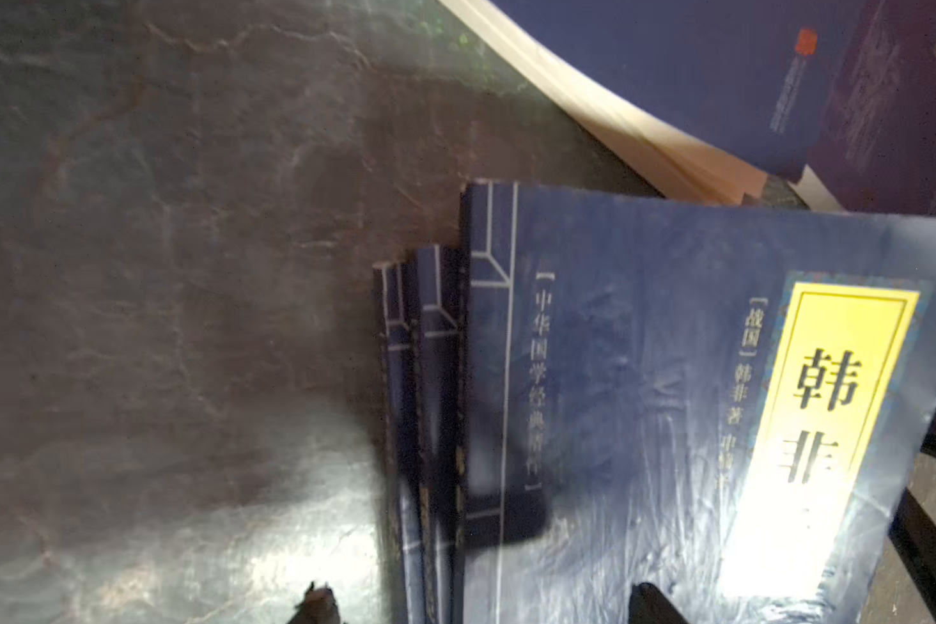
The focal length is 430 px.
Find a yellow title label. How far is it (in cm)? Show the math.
Pixel: (845, 325)
Edges: (772, 596), (857, 286)
Size in the image = √((857 - 772)² + (596 - 286)²) = 321 px
Physical size ≈ 9.2 cm
Depth = focal length × physical size / size in the image = 430 × 9.2 / 321 = 12.3 cm
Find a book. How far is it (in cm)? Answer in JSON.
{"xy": [709, 359], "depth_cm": 11.5}
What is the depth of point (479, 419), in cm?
9.7
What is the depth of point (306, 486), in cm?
11.8
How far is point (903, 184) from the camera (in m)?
0.199
